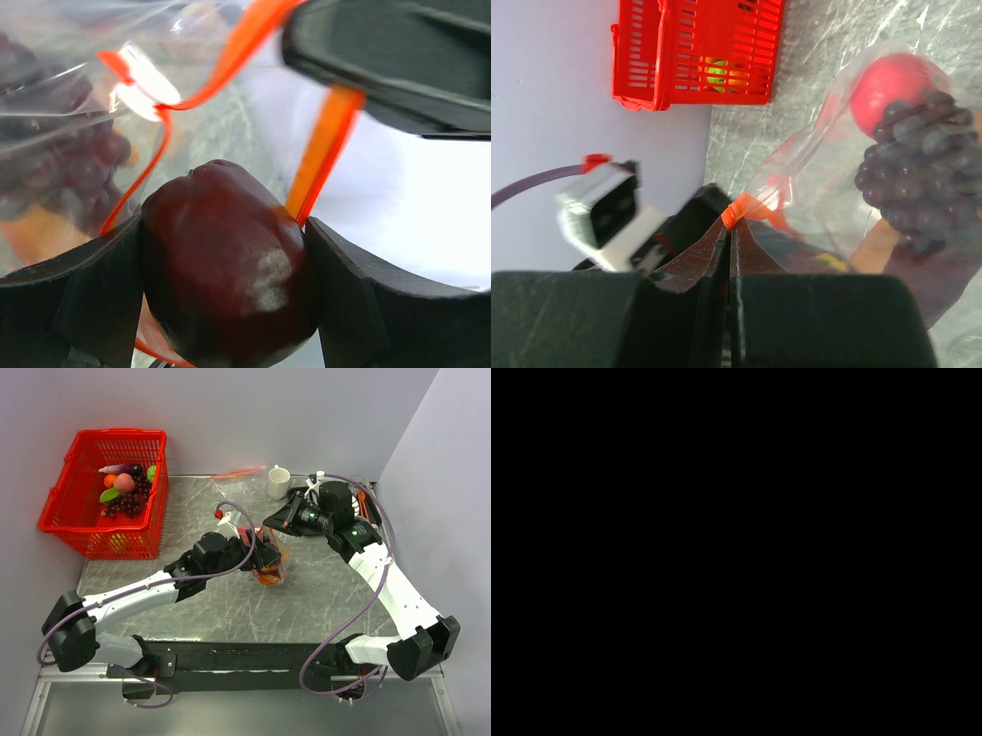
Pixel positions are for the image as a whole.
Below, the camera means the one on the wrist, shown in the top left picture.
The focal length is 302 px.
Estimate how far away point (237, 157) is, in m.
0.57
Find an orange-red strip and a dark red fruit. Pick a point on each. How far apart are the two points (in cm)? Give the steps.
Orange-red strip: at (326, 146), depth ≈ 10.4 cm
Dark red fruit: at (230, 284), depth ≈ 10.2 cm
Offset in the image plane ≈ 5.8 cm
Depth offset = 10.4 - 10.2 = 0.2 cm
Total distance = √(offset in the image plane² + depth offset²) = √(5.8² + 0.2²) = 5.8 cm
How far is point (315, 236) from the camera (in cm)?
12.4
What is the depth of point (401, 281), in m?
0.07
